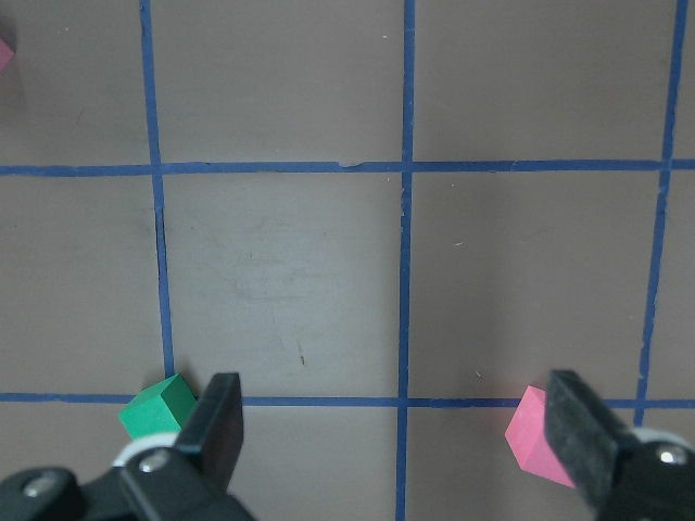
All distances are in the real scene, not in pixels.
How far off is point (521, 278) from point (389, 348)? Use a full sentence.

Measured in 3D, the distance from point (389, 348) to point (521, 278) is 146 millimetres.

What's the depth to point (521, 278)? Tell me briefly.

Along the camera's viewing axis, point (521, 278) is 491 millimetres out.

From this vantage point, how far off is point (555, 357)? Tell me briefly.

Along the camera's viewing axis, point (555, 357) is 504 millimetres out.

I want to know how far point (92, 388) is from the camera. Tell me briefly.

Measured from the camera, point (92, 388) is 525 millimetres away.

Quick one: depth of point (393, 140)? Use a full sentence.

From the viewpoint of this photo, point (393, 140) is 472 millimetres away.

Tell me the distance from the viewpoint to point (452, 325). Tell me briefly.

Point (452, 325) sits 501 millimetres from the camera.

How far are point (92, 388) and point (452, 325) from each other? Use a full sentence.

Taking depth into account, point (92, 388) and point (452, 325) are 375 millimetres apart.

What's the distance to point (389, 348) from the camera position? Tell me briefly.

In camera coordinates, point (389, 348) has a depth of 508 millimetres.

